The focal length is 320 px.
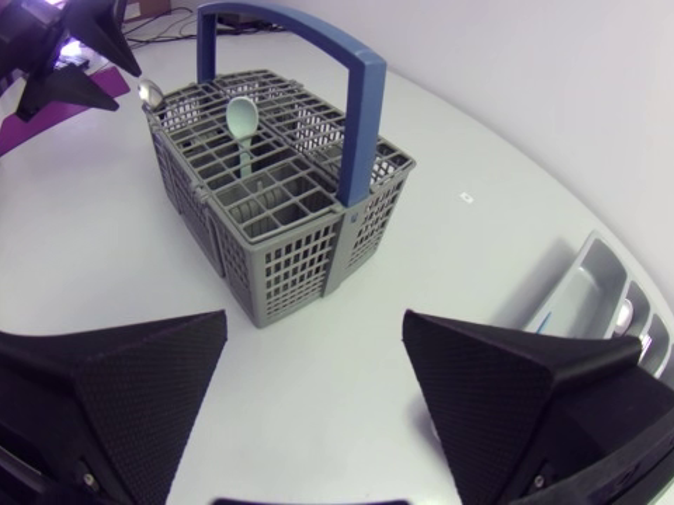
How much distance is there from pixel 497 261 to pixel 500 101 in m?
0.390

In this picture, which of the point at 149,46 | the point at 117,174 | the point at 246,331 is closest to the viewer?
the point at 246,331

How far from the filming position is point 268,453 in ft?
0.649

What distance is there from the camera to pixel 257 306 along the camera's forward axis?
0.717 feet

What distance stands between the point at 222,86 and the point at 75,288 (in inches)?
10.07

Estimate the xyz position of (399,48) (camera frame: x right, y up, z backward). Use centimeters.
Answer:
(15.6, 48.2, -63.8)

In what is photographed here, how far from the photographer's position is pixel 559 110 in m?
0.445

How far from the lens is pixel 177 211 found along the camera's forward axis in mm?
311

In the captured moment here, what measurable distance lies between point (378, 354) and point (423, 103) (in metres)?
0.526

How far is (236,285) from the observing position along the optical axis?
0.237 meters

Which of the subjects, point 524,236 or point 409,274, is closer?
point 409,274

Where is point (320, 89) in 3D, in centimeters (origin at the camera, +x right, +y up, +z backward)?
(-2.8, 31.3, -55.5)

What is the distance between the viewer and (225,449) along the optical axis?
19.3 centimetres

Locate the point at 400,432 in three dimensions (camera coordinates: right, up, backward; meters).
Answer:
(0.052, -0.143, -0.221)

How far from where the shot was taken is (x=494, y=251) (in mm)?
359

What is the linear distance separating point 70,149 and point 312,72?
19.87 inches

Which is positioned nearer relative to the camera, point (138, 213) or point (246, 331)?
point (246, 331)

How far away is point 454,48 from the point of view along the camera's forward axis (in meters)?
0.540

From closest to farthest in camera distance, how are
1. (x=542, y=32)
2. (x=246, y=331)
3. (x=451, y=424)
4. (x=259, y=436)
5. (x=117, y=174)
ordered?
(x=451, y=424)
(x=259, y=436)
(x=246, y=331)
(x=117, y=174)
(x=542, y=32)

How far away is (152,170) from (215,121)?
0.621 feet

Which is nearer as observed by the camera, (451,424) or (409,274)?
(451,424)

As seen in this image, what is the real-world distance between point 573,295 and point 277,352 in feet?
1.218

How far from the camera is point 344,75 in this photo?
61.7 cm
